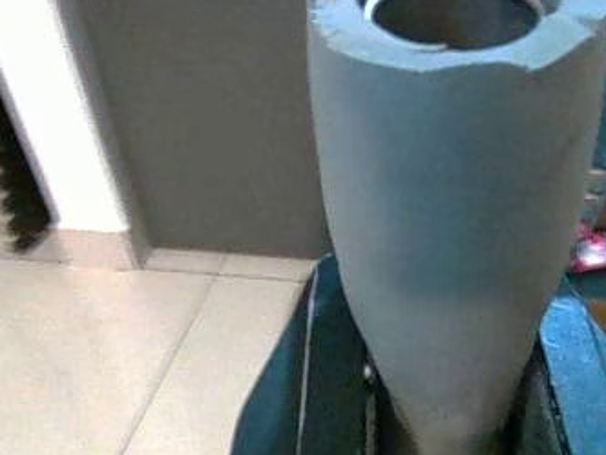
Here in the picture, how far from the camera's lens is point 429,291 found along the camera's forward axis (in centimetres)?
6.2

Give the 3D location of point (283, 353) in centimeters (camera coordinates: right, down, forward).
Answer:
(-0.2, 1.3, 8.0)

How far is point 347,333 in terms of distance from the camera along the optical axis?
0.254ft

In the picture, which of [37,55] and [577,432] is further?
[37,55]

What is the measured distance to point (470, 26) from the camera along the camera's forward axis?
6.9 cm

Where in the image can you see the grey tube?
[457,189]

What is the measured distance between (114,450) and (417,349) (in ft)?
3.745

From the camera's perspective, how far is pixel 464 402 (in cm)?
7.3

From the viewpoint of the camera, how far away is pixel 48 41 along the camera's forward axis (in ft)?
3.877

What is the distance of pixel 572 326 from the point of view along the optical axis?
0.078 metres

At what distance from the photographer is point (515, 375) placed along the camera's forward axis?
0.238ft

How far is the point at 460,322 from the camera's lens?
6.3cm

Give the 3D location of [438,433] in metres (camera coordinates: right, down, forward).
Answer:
(0.014, 0.021, 0.078)

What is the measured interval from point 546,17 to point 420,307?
0.027m

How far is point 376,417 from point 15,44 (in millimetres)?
1258

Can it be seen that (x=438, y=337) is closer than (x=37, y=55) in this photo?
Yes
